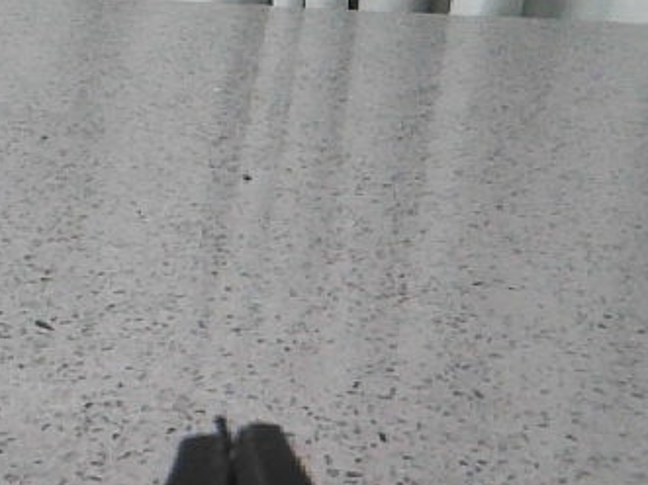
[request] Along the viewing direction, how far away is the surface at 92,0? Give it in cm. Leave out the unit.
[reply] 56.4
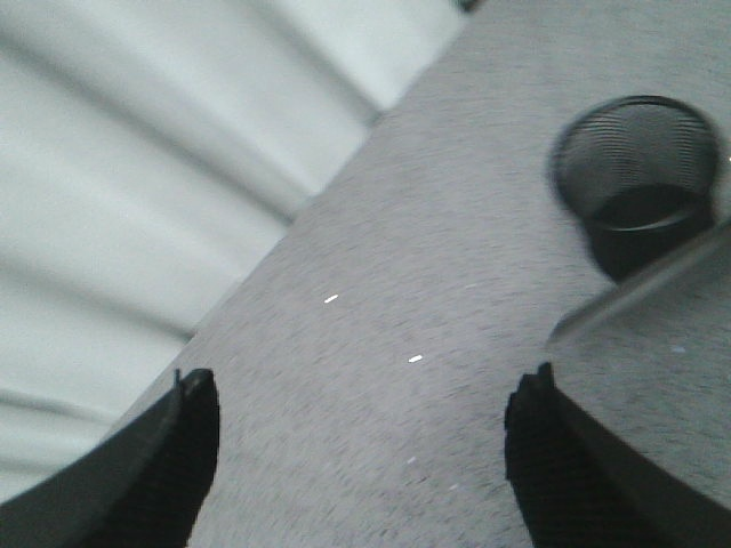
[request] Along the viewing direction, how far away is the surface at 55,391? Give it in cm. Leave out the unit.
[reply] 50.0
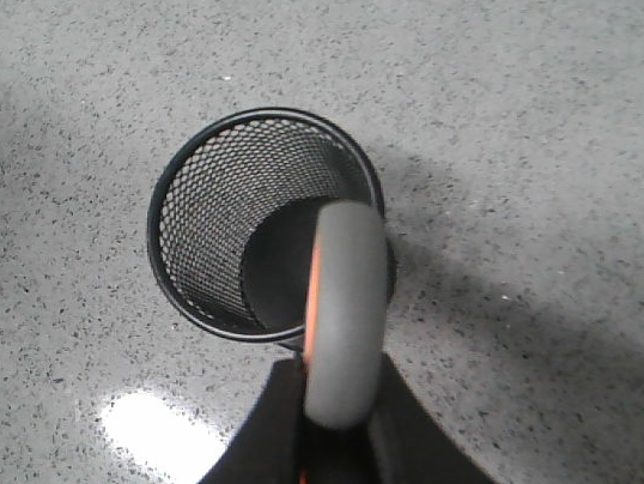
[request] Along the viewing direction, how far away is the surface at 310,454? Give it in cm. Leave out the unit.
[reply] 9.2
